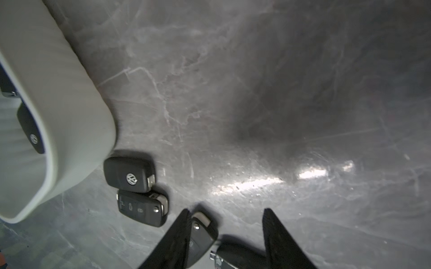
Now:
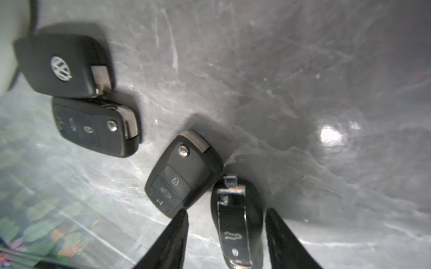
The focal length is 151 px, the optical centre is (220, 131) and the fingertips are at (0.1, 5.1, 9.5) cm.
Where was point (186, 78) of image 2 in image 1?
[197, 183]
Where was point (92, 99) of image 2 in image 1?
[145, 193]
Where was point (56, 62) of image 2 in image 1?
[130, 176]
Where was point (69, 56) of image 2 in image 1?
[137, 173]
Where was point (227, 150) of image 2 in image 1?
[221, 222]
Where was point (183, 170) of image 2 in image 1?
[195, 237]
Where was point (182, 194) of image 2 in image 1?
[194, 252]
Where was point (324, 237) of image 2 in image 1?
out of view
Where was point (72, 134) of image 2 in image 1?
[128, 212]
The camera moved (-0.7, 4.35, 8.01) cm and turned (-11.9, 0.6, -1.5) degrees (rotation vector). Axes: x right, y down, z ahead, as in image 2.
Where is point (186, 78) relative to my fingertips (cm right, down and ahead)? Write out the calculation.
In image 1: (197, 183)
Lens distortion: small, but non-square pixels can throw off triangulation
Depth by eye ≈ 8.3 cm
Right of the camera ≈ -1.9 cm
Down from the camera ≈ -2.7 cm
From the fingertips = (right, down, depth) - fingertips = (-1.9, -2.7, 8.3) - (0.1, 5.1, 9.5) = (-2.0, -7.8, -1.2) cm
Would the fingertips close on that exact spot? no
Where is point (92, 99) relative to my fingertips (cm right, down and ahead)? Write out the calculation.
In image 1: (145, 193)
Lens distortion: small, but non-square pixels can throw off triangulation
Depth by eye ≈ 9.7 cm
Right of the camera ≈ -8.3 cm
Down from the camera ≈ -1.9 cm
From the fingertips = (right, down, depth) - fingertips = (-8.3, -1.9, 9.7) - (0.1, 5.1, 9.5) = (-8.4, -7.0, 0.2) cm
Would the fingertips close on that exact spot? no
